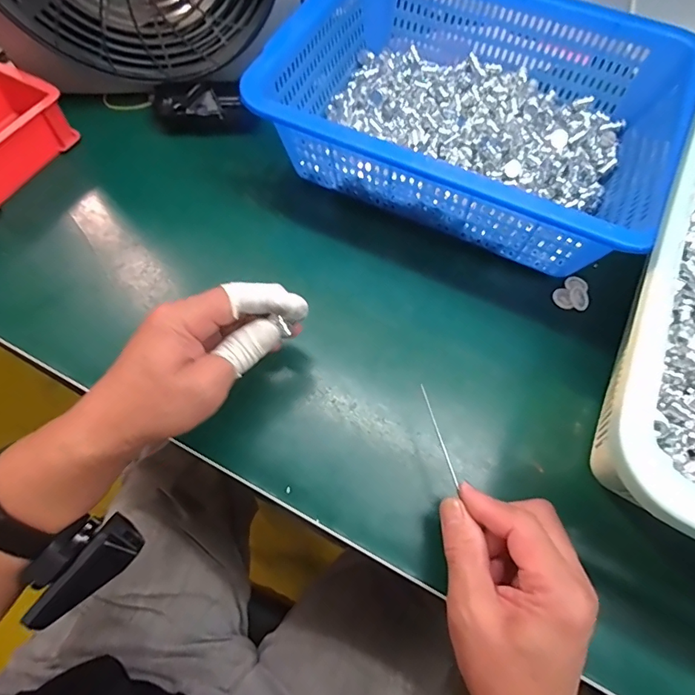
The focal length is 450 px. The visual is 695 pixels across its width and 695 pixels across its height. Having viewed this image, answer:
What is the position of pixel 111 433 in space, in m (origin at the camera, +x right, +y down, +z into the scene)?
(-0.134, 0.048, 0.257)

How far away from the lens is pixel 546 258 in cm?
38.3

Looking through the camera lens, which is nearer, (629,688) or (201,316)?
(201,316)

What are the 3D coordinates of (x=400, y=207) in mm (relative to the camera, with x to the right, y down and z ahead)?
(49, -131, 417)

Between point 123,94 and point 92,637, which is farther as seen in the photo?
point 123,94

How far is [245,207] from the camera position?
1.466 ft

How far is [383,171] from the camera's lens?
0.371 meters

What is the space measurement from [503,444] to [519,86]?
0.367 metres

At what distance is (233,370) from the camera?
0.945 feet

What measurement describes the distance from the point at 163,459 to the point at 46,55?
0.438 m

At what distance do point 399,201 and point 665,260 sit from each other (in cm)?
21.0

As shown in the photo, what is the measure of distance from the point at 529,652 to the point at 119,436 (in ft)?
0.803

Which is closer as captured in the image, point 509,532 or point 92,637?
point 509,532

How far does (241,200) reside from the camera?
0.448 m

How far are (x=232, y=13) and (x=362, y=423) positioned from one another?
0.443m

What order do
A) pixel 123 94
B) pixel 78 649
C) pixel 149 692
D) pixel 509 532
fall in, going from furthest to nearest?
pixel 123 94 → pixel 78 649 → pixel 149 692 → pixel 509 532

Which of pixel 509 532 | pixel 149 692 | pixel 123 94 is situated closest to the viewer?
pixel 509 532

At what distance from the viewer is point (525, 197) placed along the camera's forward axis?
310 millimetres

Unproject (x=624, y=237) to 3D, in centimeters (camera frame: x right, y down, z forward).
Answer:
(18.8, -7.6, 30.5)

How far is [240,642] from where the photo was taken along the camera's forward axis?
1.654ft

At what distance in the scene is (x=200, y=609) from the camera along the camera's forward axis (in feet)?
1.587

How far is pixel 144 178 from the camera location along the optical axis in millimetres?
464

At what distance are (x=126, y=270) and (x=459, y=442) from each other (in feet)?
1.069
